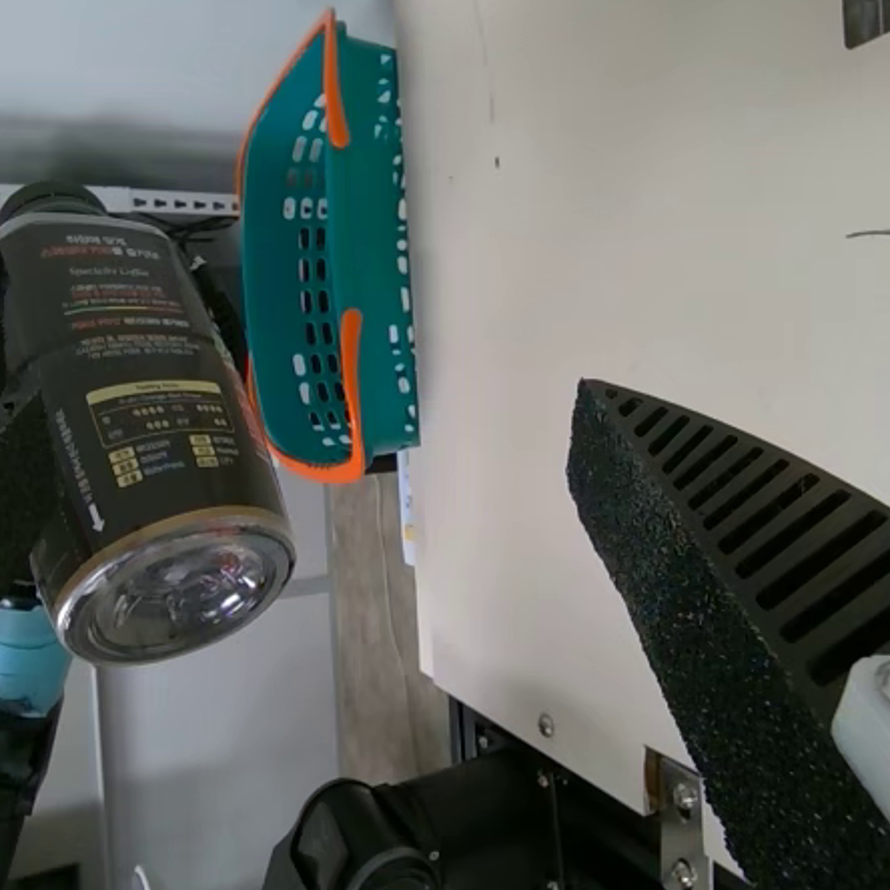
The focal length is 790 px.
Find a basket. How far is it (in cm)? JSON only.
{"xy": [373, 239], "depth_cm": 60.0}
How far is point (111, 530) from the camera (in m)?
0.172
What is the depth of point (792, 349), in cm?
32.1
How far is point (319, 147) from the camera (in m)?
0.832
